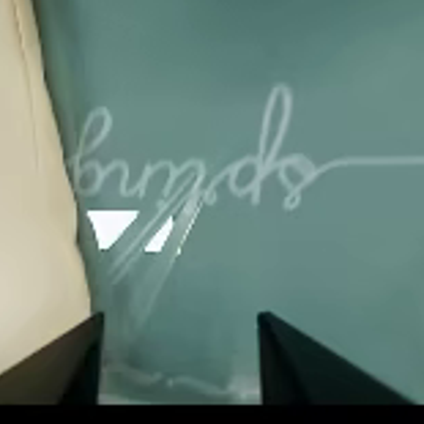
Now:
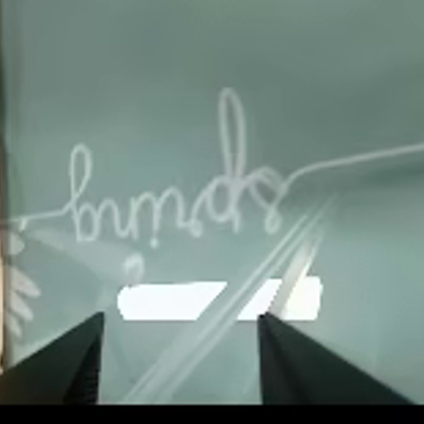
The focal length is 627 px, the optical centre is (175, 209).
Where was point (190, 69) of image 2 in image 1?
[227, 82]
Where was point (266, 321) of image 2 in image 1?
on the gripper
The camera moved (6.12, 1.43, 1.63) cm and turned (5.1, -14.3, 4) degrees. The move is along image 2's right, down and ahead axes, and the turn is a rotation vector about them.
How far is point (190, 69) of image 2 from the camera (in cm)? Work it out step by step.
Same point in image 1: (227, 82)
Lens distortion: small
Corrected for the turn = (227, 82) rotated by (-5.1, 14.3, -4) degrees = (382, 125)
Parallax in x = 382 - 190 = 192 px
Pixels from centre = 382 - 175 = 207 px
Depth = (focal length * move right - pixels from centre * move ahead) / parallax = (627 * 6.12 - 207 * 1.63) / 192 = (3837.24 - 337.41) / 192 = 3499.83 / 192 = 18.2 cm
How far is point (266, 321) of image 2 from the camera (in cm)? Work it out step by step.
Same point in image 1: it moves with the camera, so can't triangulate
Depth ≈ 18.7 cm
